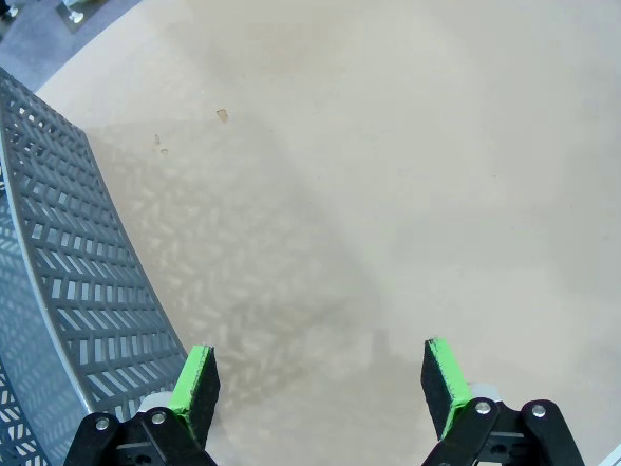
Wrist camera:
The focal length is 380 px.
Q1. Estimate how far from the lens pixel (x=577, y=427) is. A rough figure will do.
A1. 21 centimetres.

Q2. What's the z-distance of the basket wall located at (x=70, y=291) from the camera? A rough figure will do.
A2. 17 centimetres.

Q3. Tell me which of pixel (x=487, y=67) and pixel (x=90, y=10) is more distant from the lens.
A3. Pixel (x=90, y=10).

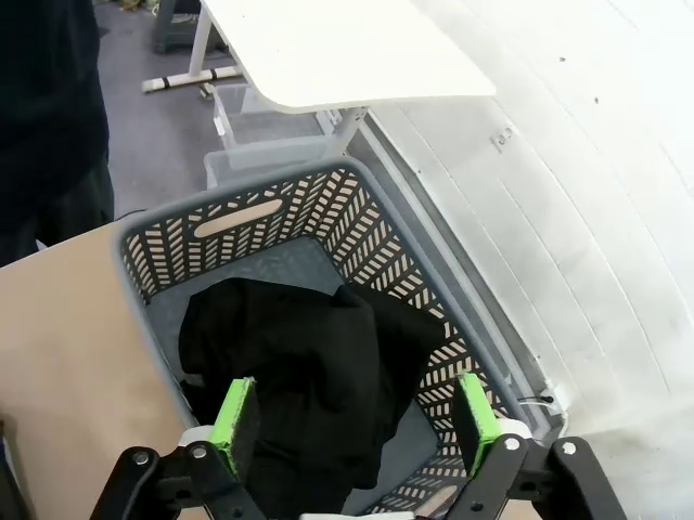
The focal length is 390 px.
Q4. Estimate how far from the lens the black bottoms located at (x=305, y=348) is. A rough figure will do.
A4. 22 centimetres.

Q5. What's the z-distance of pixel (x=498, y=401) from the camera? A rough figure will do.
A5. 30 centimetres.

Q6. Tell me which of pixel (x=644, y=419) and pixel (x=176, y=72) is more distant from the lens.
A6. Pixel (x=176, y=72).

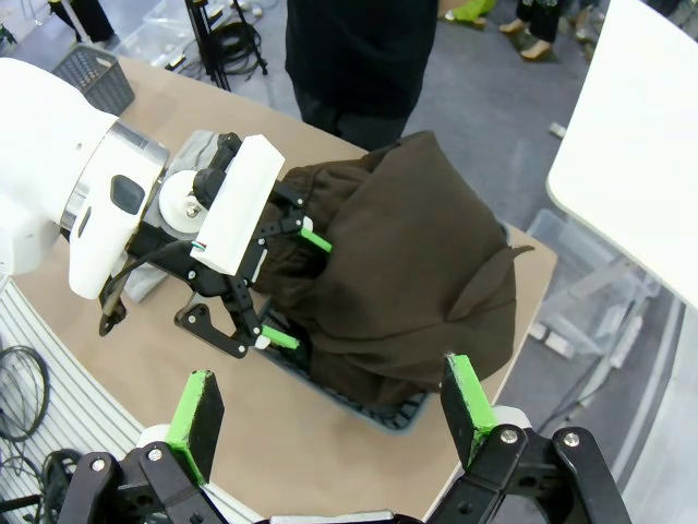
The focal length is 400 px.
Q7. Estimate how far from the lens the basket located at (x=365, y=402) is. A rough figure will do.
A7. 44 centimetres.

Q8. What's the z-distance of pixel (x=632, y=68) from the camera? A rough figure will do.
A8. 78 centimetres.

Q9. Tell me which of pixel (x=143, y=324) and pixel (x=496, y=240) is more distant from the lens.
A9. Pixel (x=143, y=324).

